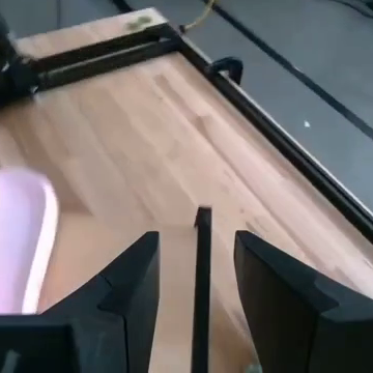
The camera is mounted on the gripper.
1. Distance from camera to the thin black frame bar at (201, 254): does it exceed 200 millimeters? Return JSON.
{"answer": true}
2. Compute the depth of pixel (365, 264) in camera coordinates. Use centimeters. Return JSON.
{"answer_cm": 47.7}
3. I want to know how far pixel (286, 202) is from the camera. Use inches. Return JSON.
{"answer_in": 20.7}
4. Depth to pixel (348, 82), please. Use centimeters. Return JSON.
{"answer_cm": 226.1}
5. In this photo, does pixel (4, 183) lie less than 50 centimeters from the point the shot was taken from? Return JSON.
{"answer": true}
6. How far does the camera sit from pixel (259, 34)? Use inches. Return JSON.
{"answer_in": 99.0}
